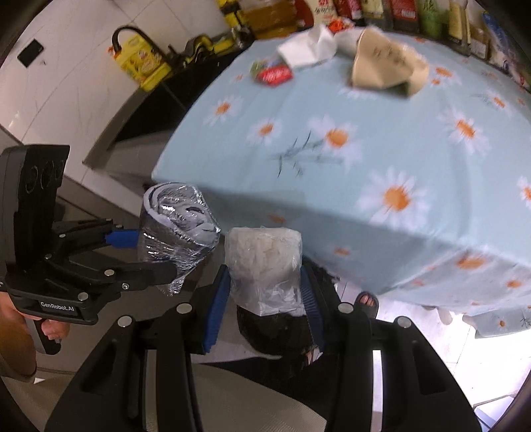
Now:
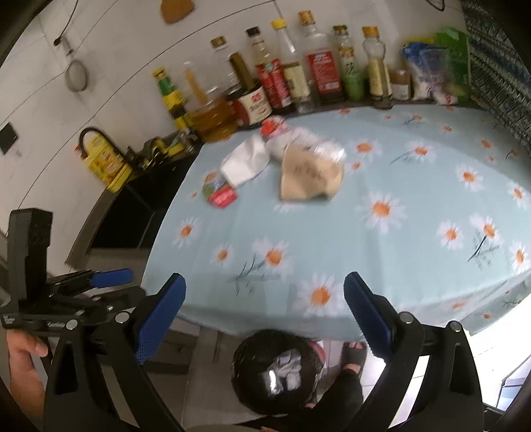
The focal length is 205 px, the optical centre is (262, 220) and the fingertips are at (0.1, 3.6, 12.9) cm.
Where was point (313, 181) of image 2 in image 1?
[395, 67]
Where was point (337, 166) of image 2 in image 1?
[423, 62]
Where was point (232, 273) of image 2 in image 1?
[276, 149]
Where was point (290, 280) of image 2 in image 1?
[357, 168]
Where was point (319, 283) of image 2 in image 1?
[396, 181]
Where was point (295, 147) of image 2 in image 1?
[374, 33]
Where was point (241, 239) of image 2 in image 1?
[294, 115]
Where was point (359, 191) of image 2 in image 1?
[441, 104]
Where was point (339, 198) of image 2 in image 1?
[419, 101]
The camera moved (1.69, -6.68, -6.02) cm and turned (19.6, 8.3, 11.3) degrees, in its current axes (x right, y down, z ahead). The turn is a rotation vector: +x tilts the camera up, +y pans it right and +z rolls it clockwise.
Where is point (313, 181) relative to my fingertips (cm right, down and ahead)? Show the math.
Match in image 1: (395, 67)
Lens distortion: too large to triangulate
Estimated depth ~ 24.6 cm
Right of the camera ~ 6.3 cm
Down from the camera ~ -4.9 cm
Offset = (right, down, depth) - fingertips = (6.3, -4.9, 24.6) - (0.1, 3.6, 12.9) = (6.2, -8.5, 11.7) cm
Would closing now pinch that exact spot? no
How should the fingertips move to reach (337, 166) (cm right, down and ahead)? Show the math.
Match in image 1: (423, 62)
Lens distortion: too large to triangulate
Estimated depth ~ 23.6 cm
Right of the camera ~ 9.2 cm
Down from the camera ~ -6.7 cm
Offset = (right, down, depth) - fingertips = (9.2, -6.7, 23.6) - (0.1, 3.6, 12.9) = (9.1, -10.3, 10.7) cm
Would closing now pinch that exact spot? no
